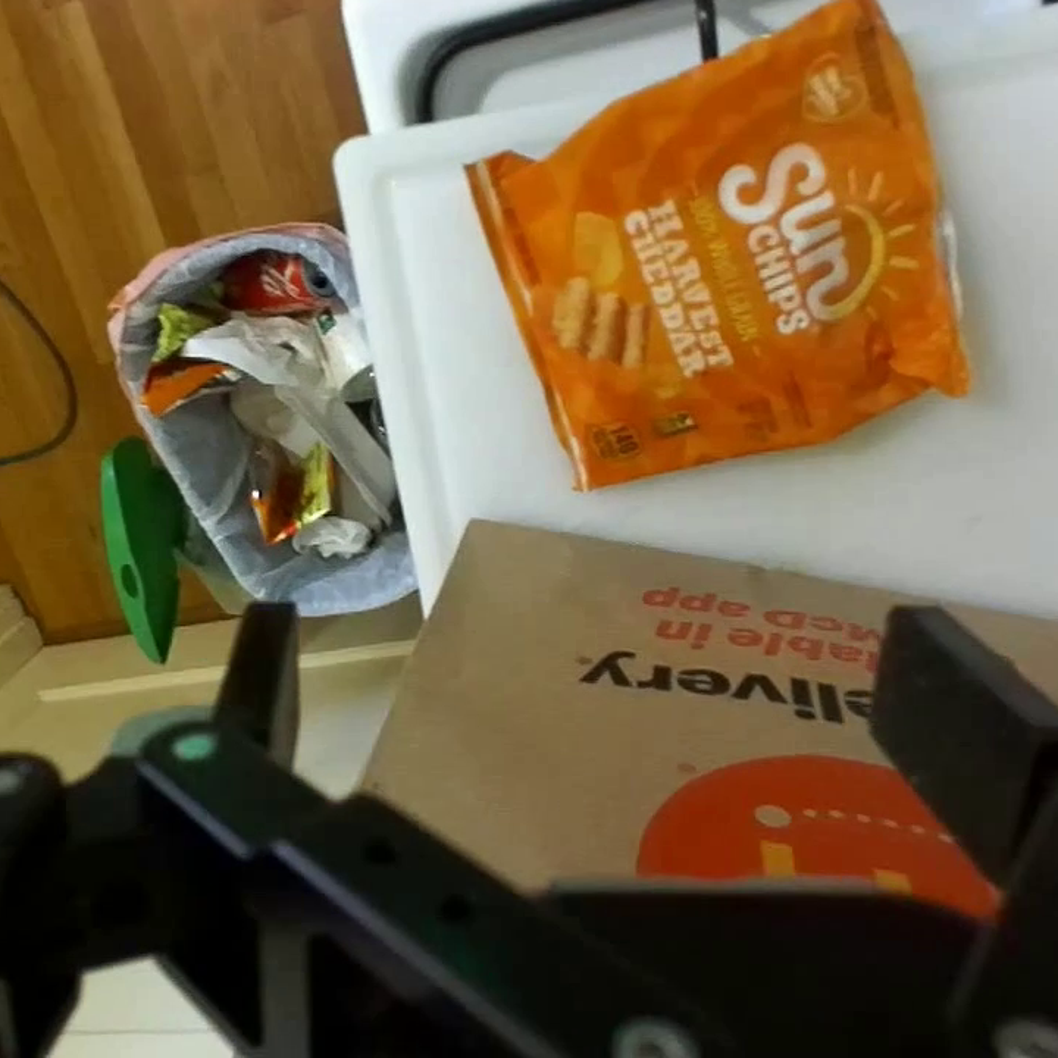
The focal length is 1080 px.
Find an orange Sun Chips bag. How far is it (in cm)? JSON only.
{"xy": [720, 240], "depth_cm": 37.2}
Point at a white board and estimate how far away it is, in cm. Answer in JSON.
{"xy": [982, 501], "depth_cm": 40.7}
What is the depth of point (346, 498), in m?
1.066
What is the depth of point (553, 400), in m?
0.427
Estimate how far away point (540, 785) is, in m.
0.313
